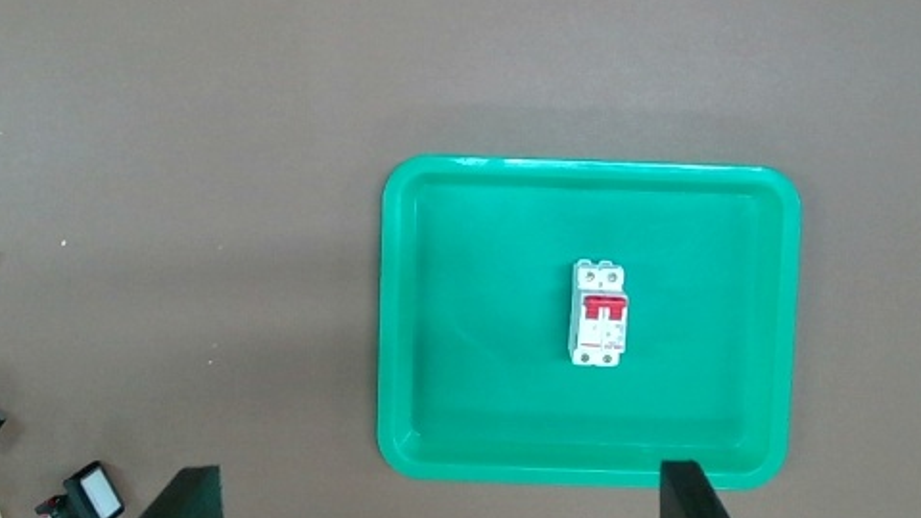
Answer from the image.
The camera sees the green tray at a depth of 626 millimeters.
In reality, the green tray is 332 millimeters wide.
